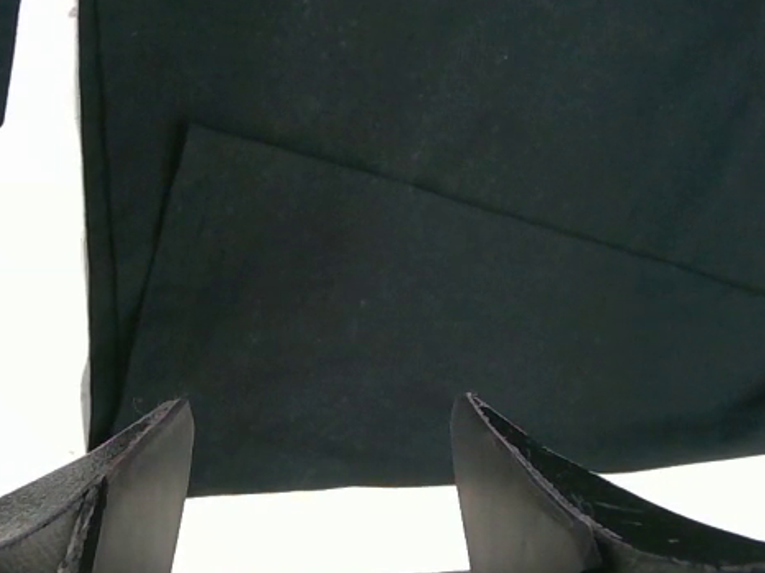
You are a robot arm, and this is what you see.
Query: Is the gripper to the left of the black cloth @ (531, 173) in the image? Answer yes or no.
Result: Yes
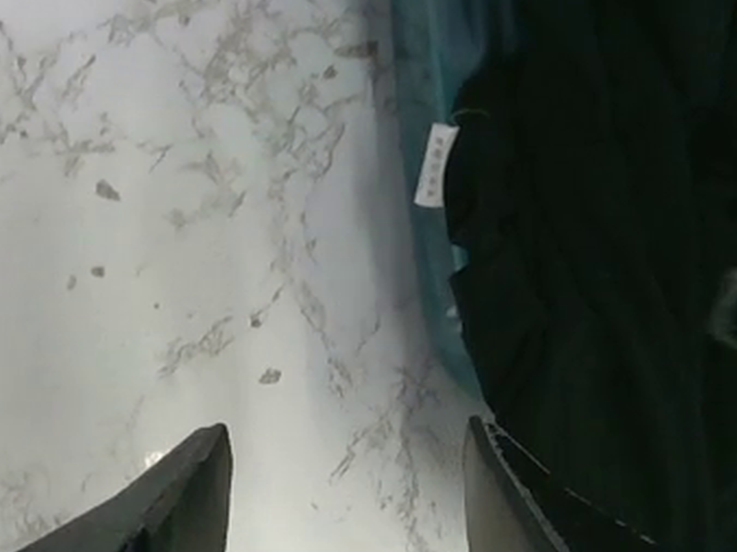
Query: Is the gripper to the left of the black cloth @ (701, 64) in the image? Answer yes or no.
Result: Yes
